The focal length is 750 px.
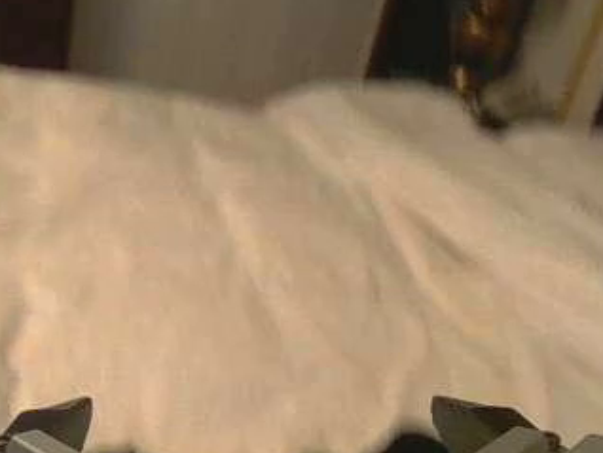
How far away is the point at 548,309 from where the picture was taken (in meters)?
1.042

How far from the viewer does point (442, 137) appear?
1.676 meters

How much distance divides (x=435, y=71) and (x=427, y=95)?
1.751 m

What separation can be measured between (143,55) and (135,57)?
3.8 centimetres

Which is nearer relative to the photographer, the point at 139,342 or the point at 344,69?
the point at 139,342

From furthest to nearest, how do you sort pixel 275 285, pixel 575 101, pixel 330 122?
1. pixel 575 101
2. pixel 330 122
3. pixel 275 285

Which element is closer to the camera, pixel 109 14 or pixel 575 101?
pixel 575 101

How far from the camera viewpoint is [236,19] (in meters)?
3.707

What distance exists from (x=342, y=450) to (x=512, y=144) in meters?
1.525

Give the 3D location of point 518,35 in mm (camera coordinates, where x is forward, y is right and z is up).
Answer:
(2886, 799, 711)

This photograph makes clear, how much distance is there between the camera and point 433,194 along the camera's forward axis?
131.7cm

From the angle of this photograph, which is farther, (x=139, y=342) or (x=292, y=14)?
(x=292, y=14)

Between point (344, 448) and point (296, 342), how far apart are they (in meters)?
0.164

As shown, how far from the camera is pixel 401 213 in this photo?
132.7 cm

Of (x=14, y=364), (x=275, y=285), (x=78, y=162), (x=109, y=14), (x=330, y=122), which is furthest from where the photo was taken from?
(x=109, y=14)

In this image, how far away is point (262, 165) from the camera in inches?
54.48

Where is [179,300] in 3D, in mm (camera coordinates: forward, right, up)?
(862, -143, -87)

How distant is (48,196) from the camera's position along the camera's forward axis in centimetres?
103.3

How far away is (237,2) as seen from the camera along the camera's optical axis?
3675mm

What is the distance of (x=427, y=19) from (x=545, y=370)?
2.986 m

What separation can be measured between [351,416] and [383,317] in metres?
0.214

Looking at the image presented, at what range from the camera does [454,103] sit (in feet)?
6.452

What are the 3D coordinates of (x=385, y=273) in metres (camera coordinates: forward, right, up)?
(1.072, 0.116, -0.068)
